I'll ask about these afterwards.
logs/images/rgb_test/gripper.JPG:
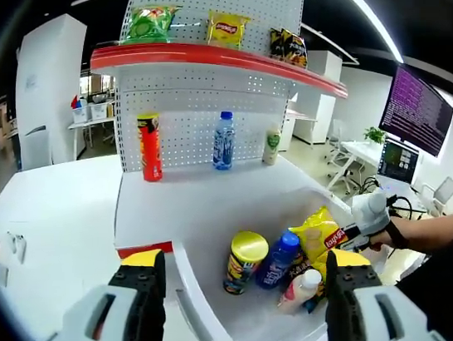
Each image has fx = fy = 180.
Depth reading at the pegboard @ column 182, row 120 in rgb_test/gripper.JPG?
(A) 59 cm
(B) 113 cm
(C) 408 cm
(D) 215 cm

A

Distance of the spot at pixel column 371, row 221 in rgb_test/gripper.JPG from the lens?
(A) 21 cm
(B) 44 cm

A

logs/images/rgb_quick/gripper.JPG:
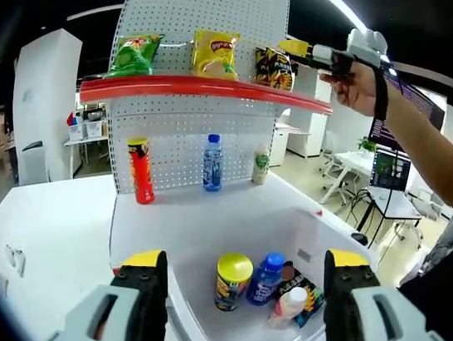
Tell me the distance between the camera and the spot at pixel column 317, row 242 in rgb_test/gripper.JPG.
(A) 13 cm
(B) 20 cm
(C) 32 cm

C

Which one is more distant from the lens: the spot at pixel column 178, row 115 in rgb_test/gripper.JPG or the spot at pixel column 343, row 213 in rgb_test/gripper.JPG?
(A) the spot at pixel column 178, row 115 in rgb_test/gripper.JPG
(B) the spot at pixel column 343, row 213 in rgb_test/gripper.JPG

A

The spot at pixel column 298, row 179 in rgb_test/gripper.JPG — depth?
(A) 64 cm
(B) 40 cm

A

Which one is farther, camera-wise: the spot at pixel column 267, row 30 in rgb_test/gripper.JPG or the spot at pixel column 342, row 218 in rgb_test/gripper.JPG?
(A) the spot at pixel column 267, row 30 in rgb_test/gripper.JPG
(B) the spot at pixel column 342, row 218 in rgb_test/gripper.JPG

A

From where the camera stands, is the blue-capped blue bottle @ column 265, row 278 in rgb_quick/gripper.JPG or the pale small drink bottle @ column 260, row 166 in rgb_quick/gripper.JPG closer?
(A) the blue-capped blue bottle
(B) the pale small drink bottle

A

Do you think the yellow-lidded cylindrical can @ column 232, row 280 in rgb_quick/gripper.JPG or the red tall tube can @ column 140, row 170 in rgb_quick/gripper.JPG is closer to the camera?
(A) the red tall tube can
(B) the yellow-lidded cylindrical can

B

